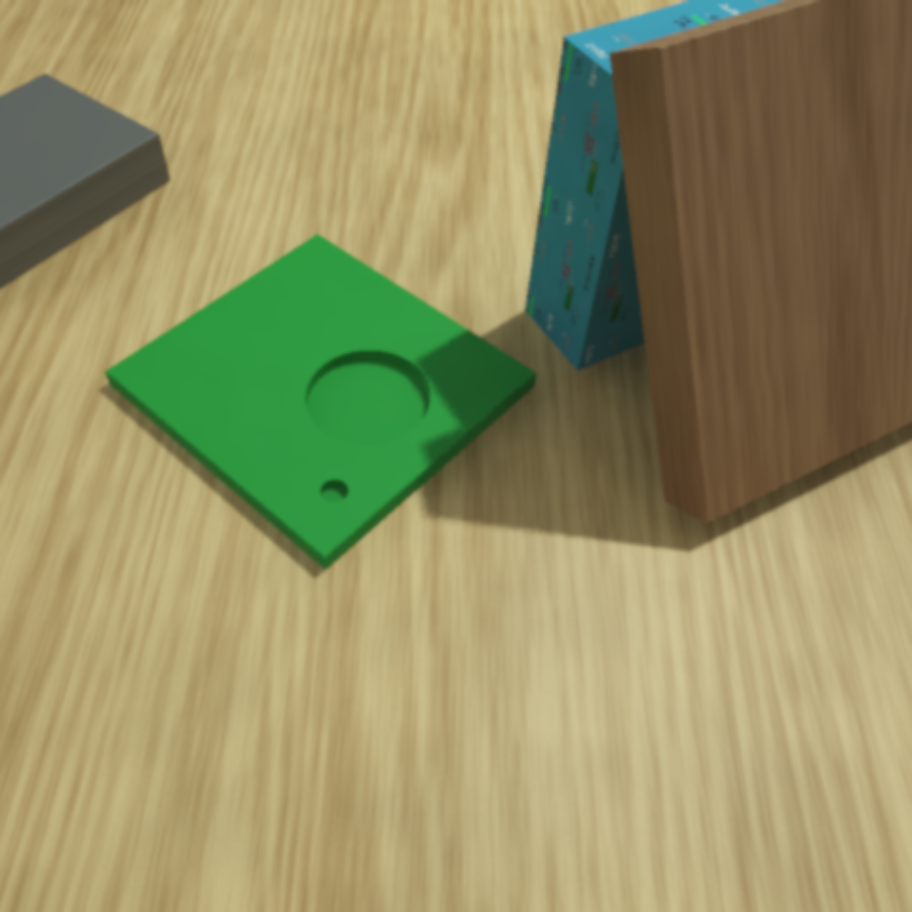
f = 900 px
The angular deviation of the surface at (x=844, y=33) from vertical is 29 degrees.
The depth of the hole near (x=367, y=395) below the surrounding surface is 0.6 cm.
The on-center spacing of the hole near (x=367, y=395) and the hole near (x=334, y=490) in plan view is 4.6 cm.
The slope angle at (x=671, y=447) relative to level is 90 degrees.
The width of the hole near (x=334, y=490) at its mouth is 1.0 cm.
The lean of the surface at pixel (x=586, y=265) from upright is 0 degrees.
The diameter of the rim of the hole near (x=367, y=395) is 4.8 cm.
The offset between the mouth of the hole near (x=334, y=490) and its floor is 0.4 cm.
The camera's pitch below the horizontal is 52 degrees.
